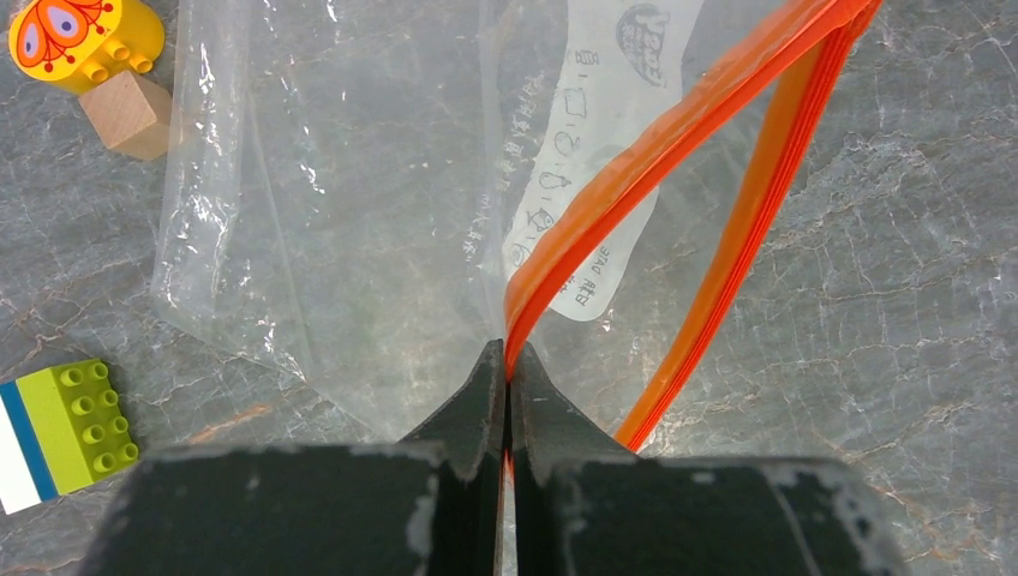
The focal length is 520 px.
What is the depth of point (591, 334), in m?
0.289
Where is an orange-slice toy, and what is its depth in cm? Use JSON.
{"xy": [84, 36], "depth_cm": 25.7}
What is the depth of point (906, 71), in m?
0.285
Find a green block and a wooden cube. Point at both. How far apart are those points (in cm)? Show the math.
Green block: at (73, 420), depth: about 26.3 cm
Wooden cube: at (125, 114), depth: about 25.9 cm
Offset across the image: about 15.8 cm
Depth offset = 26.3 - 25.9 = 0.4 cm
Distance = sqrt(offset across the image^2 + depth offset^2) = sqrt(15.8^2 + 0.4^2) = 15.8 cm
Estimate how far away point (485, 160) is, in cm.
28.8
